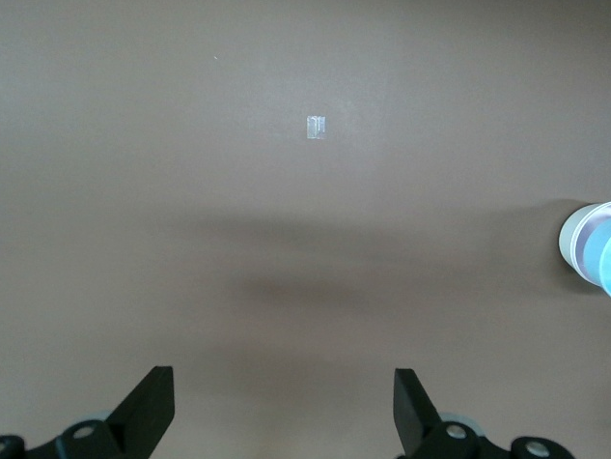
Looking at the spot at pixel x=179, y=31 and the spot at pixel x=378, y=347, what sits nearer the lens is the spot at pixel x=179, y=31.
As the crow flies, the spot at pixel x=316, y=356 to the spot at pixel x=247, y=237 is 216 mm.
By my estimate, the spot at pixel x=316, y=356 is 585 mm from the camera.
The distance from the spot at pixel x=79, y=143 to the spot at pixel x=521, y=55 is 616 mm.
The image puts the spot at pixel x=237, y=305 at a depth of 571 mm.
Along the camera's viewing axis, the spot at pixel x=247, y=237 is 549 mm out.
